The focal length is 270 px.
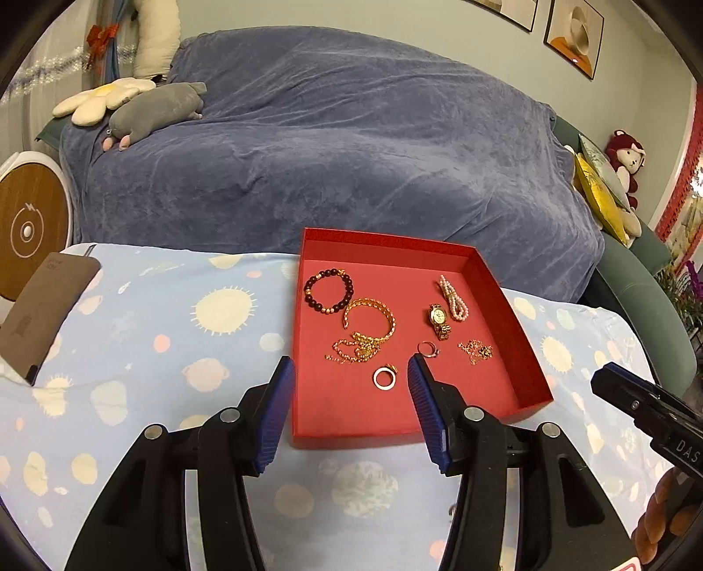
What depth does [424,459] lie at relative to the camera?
0.651 feet

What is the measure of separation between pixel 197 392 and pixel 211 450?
0.584 ft

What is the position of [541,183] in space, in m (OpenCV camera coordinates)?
(0.835, -0.496, 0.916)

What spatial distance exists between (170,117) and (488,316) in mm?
1159

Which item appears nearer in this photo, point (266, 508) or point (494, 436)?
point (494, 436)

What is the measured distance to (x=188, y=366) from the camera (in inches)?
8.42

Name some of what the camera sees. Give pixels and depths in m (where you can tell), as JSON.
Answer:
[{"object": "gold wristwatch", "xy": [438, 321], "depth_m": 0.299}, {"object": "gold bangle", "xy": [371, 316]}, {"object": "shallow red cardboard tray", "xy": [501, 310], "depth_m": 0.297}, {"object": "dark beaded bracelet", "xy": [328, 294]}, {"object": "stone-set silver ring", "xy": [427, 349]}, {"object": "pink pearl strand", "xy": [454, 299]}]

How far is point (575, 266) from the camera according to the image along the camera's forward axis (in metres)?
0.83

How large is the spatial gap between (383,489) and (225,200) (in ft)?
2.48

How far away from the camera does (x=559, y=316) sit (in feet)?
1.24

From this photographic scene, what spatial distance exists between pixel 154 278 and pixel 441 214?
0.71m

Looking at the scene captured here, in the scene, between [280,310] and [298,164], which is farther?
[298,164]

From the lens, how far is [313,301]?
0.967 feet

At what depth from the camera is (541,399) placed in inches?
8.32

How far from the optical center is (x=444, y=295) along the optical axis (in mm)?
347

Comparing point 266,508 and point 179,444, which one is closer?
point 179,444

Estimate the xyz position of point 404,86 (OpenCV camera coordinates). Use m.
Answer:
(0.208, -0.854, 0.859)

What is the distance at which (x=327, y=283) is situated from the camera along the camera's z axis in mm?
326
